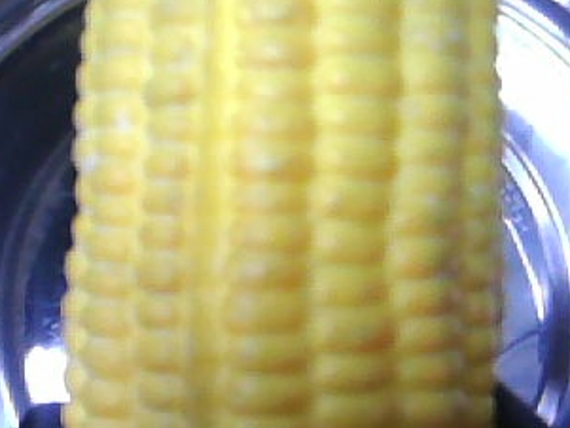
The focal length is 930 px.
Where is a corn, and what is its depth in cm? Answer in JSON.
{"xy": [285, 264], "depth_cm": 8.7}
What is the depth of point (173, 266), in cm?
9.1
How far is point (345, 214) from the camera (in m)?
0.088
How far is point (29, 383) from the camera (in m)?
0.215
